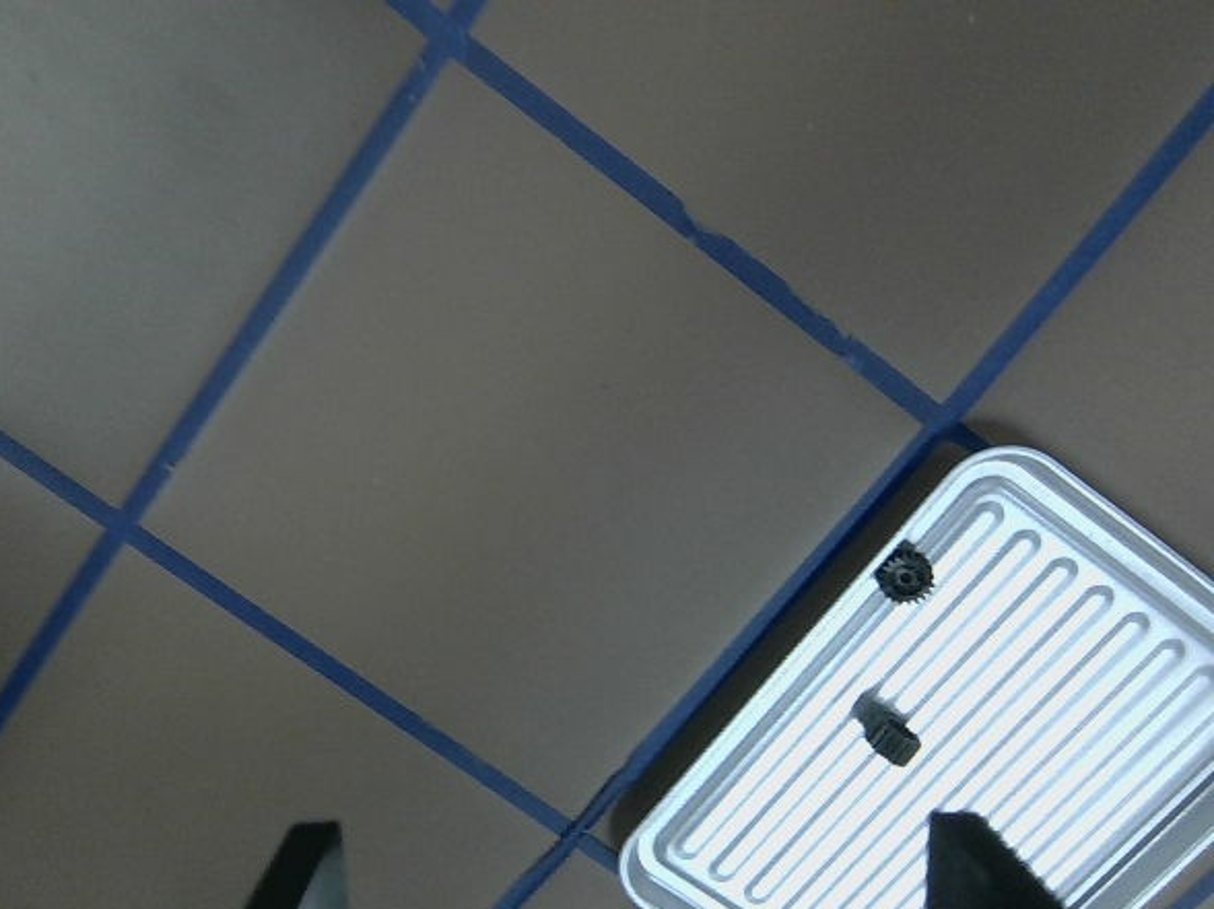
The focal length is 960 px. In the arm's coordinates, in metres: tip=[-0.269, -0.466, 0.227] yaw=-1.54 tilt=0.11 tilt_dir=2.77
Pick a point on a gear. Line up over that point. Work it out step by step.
Gear: at (905, 576)
Going straight down, the gripper lands at: (613, 512)
Offset right in the image: about 0.116 m
Offset up in the image: about -0.025 m
Image right, in the arm's axes = (cos(yaw), sin(yaw)) = (cos(-1.54), sin(-1.54)) = (0.031, -1.000)
Image up, in the arm's axes = (-sin(yaw), cos(yaw)) = (1.000, 0.031)
Move = offset right * image right + offset up * image up = 0.116 * (0.031, -1.000) + (-0.025) * (1.000, 0.031) = (-0.021, -0.117) m
Target = tip + move = (-0.269, -0.466) + (-0.021, -0.117) = (-0.290, -0.583) m
Length of the move = sqrt((-0.021)^2 + (-0.117)^2) = 0.119 m
Lined up already (within 0.02 m)? 0.119 >= 0.02, so no
